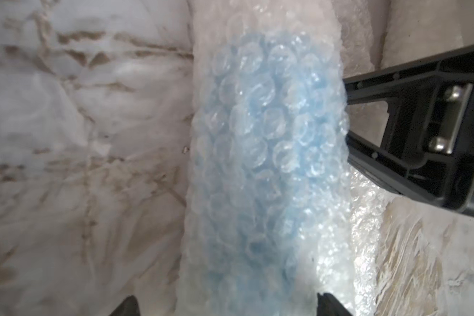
L/R offset to the bubble wrap roll at column 268, row 251 ... Right: 1.2 cm
up-down alignment to the bubble wrap roll at column 268, row 251, tool frame ... Up: 2.3 cm
